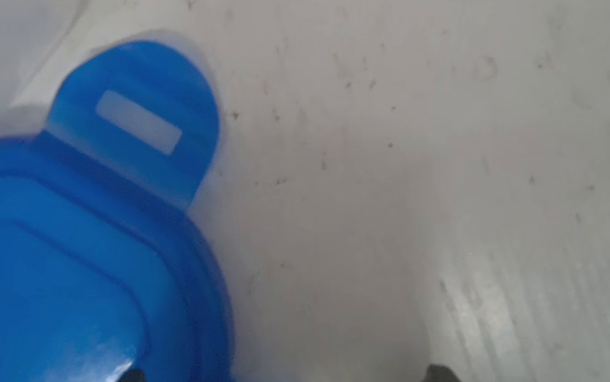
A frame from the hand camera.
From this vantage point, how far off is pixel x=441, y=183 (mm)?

97

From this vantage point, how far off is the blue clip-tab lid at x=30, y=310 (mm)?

92

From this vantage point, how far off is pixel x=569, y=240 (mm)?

99

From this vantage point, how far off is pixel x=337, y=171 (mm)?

96

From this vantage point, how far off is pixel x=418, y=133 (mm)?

95

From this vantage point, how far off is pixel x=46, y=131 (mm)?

86

